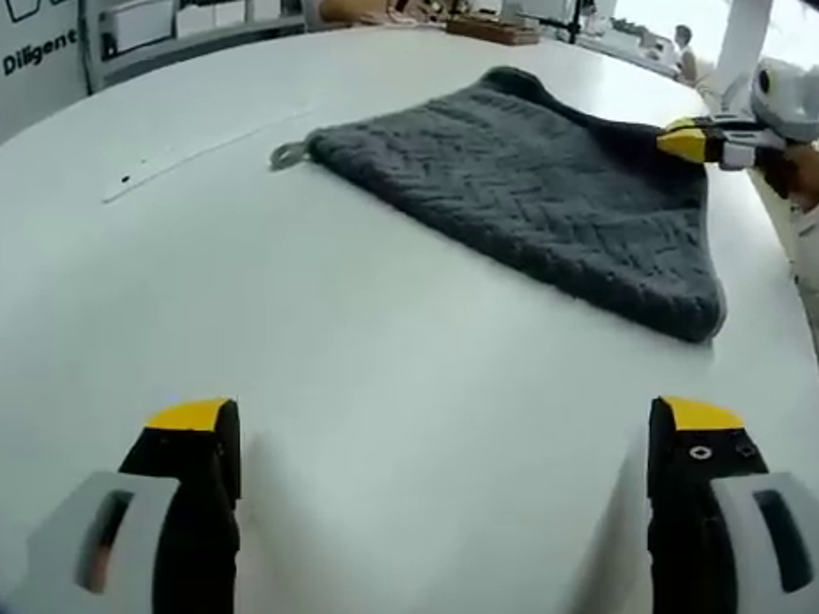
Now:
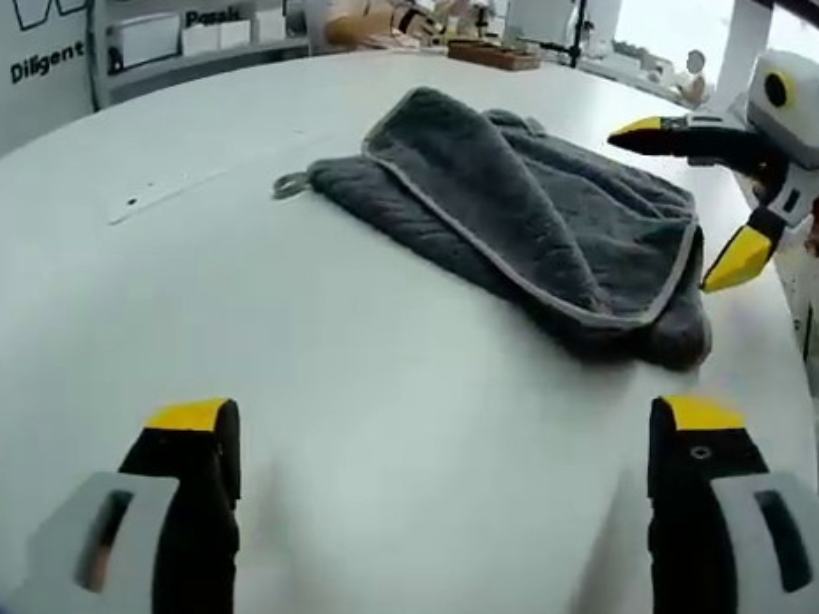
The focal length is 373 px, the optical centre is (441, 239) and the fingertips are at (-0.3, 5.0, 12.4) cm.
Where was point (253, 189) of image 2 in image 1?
[249, 161]
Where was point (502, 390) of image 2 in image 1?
[507, 366]
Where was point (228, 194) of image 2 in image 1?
[224, 167]
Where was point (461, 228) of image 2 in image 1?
[465, 196]
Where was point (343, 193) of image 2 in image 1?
[343, 161]
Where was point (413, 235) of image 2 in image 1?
[416, 202]
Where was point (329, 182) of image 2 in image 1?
[328, 150]
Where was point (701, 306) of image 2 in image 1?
[715, 273]
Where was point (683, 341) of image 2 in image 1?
[698, 309]
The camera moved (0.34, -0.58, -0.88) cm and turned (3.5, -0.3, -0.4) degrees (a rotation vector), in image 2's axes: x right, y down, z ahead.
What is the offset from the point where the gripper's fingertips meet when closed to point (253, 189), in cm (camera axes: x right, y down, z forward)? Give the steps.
Same point in image 1: (249, 161)
Lens distortion: too large to triangulate
Depth ≈ 30.1 cm
Right of the camera ≈ -16.8 cm
Down from the camera ≈ -4.4 cm
From the fingertips = (right, down, depth) - fingertips = (-16.8, -4.4, 30.1) - (-0.3, 5.0, 12.4) = (-16.5, -9.4, 17.7) cm
Would closing now pinch that exact spot? no
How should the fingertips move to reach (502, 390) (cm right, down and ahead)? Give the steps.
Same point in image 1: (507, 366)
Lens distortion: small
Corrected for the turn = (507, 366) rotated by (-3.5, 0.3, 0.4) degrees = (510, 393)
Parallax in x = 510 - 502 = 8 px, too small to triangulate
Depth ≈ 16.7 cm
Right of the camera ≈ 2.9 cm
Down from the camera ≈ 7.3 cm
From the fingertips = (right, down, depth) - fingertips = (2.9, 7.3, 16.7) - (-0.3, 5.0, 12.4) = (3.2, 2.3, 4.3) cm
Would closing now pinch that exact spot? no
